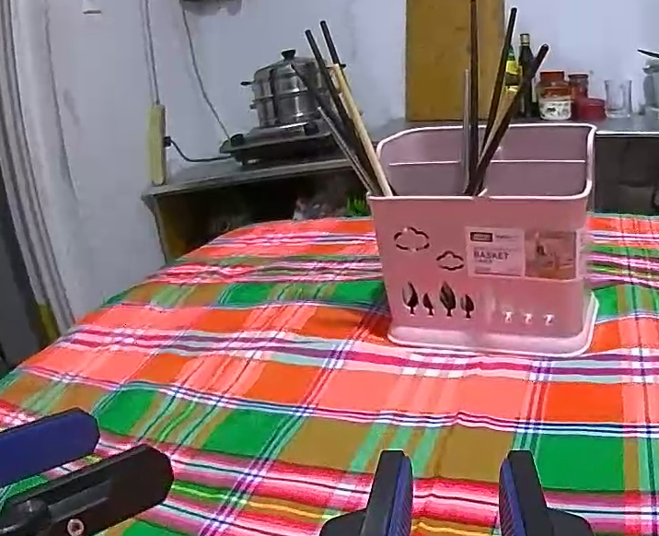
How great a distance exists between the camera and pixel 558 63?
5.204ft

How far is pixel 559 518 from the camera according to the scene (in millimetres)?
88

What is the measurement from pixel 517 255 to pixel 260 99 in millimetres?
1391

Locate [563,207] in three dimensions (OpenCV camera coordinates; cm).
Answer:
(13.5, -3.7, 31.1)

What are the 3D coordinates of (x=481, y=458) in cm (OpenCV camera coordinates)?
(7.5, 9.5, 26.5)

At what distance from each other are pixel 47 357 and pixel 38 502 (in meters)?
0.422

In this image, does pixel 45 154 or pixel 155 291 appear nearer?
pixel 155 291

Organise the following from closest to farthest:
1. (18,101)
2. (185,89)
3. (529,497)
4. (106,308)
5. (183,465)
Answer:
1. (529,497)
2. (183,465)
3. (106,308)
4. (18,101)
5. (185,89)

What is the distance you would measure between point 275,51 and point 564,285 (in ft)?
5.726

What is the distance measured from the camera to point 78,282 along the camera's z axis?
144.5 centimetres

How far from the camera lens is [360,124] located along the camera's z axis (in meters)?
0.381

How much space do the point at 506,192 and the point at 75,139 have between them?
4.301 feet

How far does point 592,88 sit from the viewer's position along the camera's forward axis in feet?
5.132

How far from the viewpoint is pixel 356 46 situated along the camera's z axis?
5.832 feet

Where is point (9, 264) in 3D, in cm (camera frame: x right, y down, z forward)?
(-117.7, -4.2, 183.0)

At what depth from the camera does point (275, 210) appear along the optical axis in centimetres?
167.3

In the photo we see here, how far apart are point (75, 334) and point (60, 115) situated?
1.007 meters

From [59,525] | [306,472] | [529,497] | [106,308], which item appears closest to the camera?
[529,497]

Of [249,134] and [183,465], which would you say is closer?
[183,465]

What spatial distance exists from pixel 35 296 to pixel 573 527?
1710mm

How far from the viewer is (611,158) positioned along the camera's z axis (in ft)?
5.050

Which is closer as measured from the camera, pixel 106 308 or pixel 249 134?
pixel 106 308

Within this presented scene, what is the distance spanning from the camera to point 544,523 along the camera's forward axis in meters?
0.084
